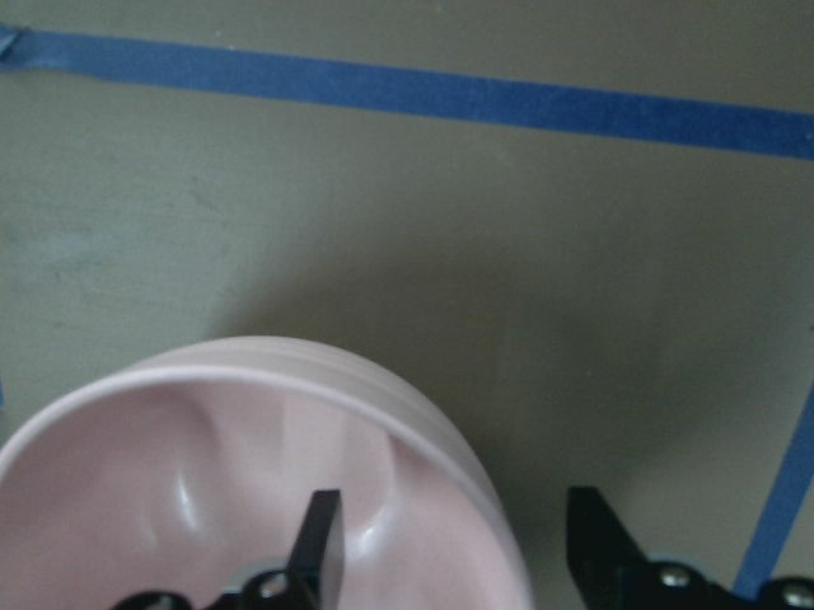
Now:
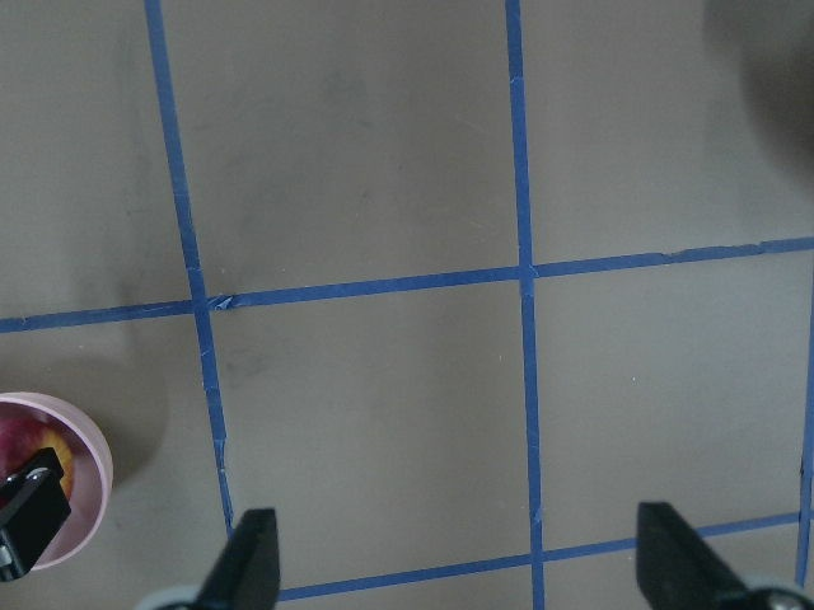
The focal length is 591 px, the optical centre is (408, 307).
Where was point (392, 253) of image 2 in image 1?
out of view
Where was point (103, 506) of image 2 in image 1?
out of view
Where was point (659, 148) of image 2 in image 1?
out of view
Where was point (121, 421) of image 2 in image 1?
out of view
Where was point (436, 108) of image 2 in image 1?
out of view
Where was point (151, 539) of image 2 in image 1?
out of view
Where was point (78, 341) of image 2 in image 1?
out of view
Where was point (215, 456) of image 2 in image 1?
out of view
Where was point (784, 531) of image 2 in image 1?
out of view
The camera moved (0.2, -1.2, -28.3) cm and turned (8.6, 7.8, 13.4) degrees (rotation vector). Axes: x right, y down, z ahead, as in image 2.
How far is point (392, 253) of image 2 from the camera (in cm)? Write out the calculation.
In image 1: out of view, so can't triangulate
Depth by eye ≈ 42.2 cm
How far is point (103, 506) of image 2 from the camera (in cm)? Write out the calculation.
In image 1: out of view, so can't triangulate
Depth by eye ≈ 37.6 cm
